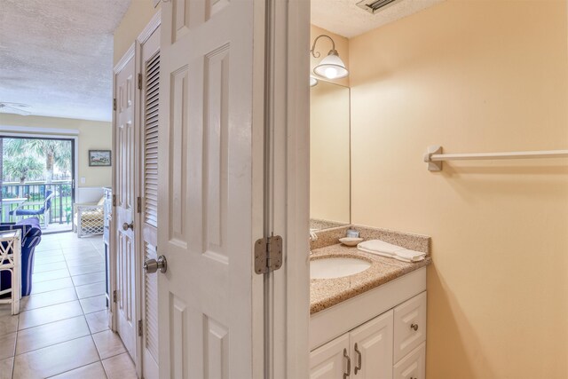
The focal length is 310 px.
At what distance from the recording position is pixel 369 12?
1829 mm

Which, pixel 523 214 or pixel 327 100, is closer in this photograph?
pixel 523 214

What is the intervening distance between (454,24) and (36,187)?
800 cm

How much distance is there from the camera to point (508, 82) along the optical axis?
58.7 inches

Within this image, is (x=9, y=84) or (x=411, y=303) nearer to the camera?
(x=411, y=303)

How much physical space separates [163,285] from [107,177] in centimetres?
673

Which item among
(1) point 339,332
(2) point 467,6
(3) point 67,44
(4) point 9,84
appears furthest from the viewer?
(4) point 9,84

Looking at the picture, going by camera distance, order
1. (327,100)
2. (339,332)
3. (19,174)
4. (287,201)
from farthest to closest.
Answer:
(19,174), (327,100), (339,332), (287,201)

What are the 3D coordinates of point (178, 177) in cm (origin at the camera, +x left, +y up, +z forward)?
(37, 4, 110)

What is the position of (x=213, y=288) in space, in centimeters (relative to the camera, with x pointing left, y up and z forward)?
(21, -30, 94)

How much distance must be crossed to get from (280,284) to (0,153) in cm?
766

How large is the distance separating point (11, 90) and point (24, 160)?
2887 mm

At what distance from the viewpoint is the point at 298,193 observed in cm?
87

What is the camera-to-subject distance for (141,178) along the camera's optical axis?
188cm

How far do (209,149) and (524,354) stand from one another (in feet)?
5.56

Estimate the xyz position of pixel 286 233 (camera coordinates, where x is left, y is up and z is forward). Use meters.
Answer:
(-0.01, -0.12, 0.85)

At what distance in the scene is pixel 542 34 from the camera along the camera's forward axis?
139cm

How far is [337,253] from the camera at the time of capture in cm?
188

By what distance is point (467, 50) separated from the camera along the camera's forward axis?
63.8 inches

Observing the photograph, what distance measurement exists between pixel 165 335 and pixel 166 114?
839mm

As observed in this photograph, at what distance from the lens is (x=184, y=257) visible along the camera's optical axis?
1.08 meters

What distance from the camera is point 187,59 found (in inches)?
41.5

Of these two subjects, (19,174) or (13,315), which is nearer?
(13,315)
